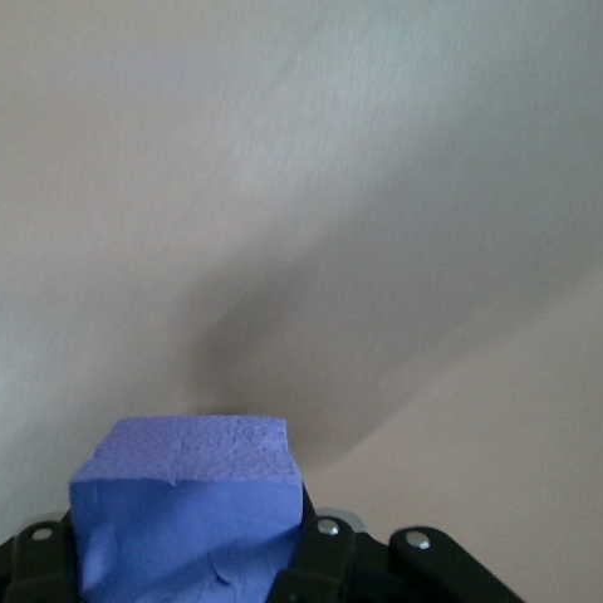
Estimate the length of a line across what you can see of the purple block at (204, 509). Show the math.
Actual span ≈ 5.5 cm
Edges: (72, 509), (302, 509)
Span in the image = 302 - 72 = 230 px
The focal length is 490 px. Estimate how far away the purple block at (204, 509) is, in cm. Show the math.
Distance = focal length · actual span / span in the image = 490 · 5.5 / 230 = 11.7 cm
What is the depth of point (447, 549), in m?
0.104
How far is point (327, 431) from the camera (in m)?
0.216
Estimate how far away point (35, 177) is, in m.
0.195
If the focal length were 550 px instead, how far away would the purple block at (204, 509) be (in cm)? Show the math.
Distance = focal length · actual span / span in the image = 550 · 5.5 / 230 = 13.2 cm
